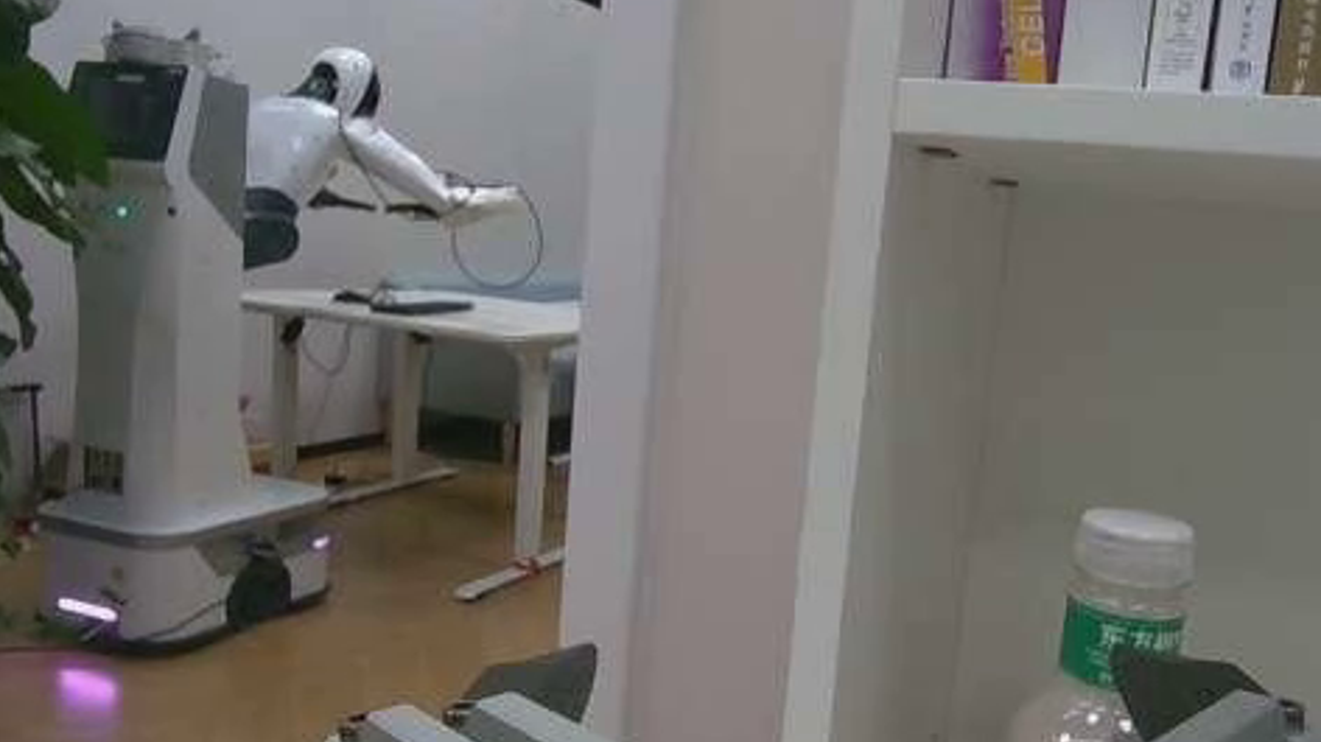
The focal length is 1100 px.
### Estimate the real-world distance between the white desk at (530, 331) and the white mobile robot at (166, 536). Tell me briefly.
Somewhere around 41.4 in.

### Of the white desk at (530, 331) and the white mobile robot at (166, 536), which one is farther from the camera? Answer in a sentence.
The white desk is further away.

